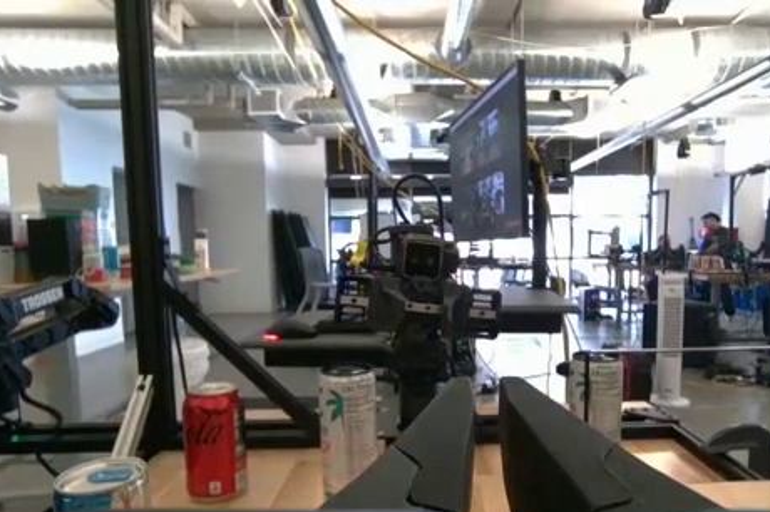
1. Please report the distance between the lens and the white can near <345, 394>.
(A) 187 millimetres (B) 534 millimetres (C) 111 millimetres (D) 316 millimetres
B
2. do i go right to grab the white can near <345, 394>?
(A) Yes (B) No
B
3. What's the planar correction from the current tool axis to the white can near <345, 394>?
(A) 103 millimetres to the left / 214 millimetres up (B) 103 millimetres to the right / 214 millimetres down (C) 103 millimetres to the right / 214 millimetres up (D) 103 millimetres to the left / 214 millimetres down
D
